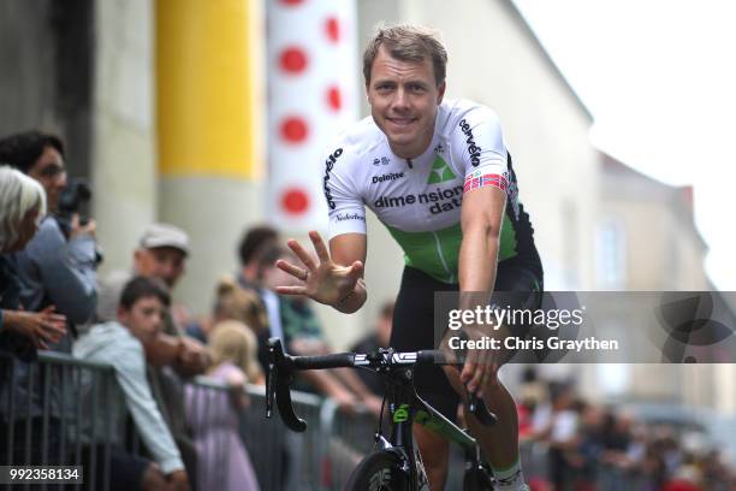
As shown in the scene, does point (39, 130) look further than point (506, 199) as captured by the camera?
Yes

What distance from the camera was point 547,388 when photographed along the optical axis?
39156 millimetres

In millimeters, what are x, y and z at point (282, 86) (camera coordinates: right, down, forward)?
(-828, -1534, 29453)

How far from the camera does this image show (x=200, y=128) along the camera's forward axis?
28359 millimetres

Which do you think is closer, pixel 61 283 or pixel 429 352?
pixel 429 352

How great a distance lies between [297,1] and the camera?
29359 mm

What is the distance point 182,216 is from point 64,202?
14551mm

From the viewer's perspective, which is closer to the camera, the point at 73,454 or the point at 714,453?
the point at 73,454

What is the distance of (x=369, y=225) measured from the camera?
13359mm

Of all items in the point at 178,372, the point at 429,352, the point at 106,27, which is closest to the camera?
the point at 429,352

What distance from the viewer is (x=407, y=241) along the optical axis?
1130 cm

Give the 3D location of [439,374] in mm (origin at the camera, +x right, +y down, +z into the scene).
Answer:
(261, 471, 11148)

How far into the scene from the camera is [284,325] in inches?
747

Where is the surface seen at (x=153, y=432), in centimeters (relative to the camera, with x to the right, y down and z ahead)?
(-99, 86, 1405)

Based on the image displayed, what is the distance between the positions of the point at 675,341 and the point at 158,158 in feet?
60.0

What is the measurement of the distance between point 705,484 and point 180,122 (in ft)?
54.0

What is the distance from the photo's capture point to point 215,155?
1126 inches

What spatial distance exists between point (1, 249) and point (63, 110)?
1121cm

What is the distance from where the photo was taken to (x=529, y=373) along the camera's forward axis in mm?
36187

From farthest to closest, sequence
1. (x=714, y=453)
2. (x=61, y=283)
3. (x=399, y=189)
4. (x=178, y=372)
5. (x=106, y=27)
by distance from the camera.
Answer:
(x=714, y=453) > (x=106, y=27) > (x=178, y=372) > (x=61, y=283) > (x=399, y=189)

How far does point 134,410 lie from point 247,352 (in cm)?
360

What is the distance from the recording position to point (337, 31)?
29.5 meters

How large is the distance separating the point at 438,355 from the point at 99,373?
510cm
